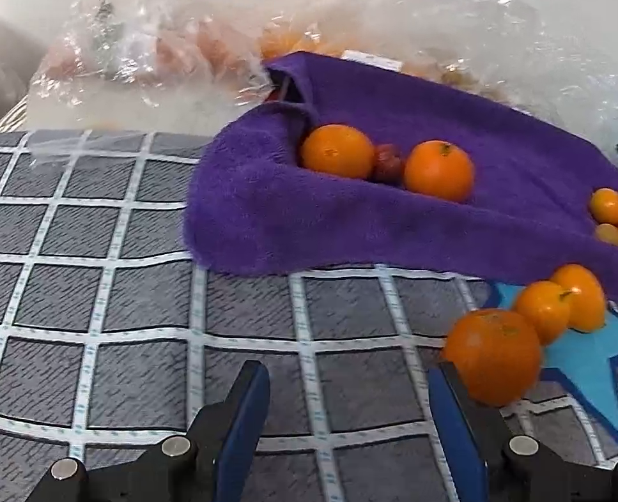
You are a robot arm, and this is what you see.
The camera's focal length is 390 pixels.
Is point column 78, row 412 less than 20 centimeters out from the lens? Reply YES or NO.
YES
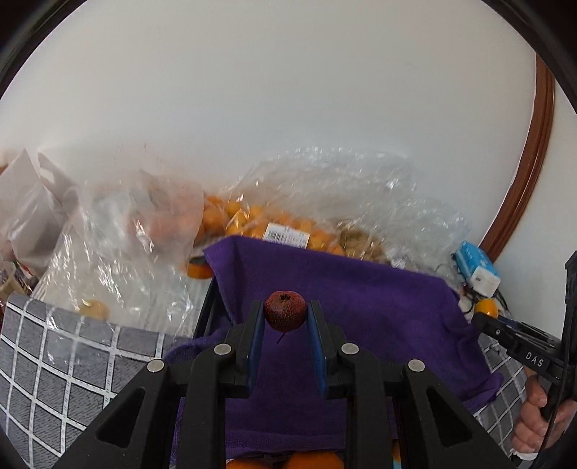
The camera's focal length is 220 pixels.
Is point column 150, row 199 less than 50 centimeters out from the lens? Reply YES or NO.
YES
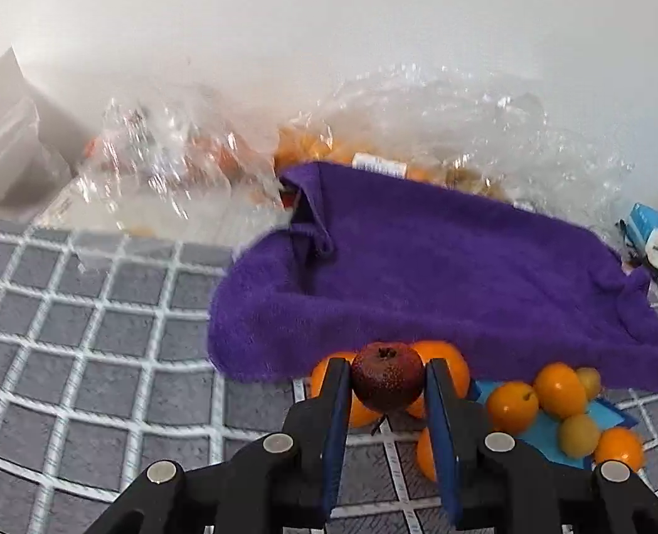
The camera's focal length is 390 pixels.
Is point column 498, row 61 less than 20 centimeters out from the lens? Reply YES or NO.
NO
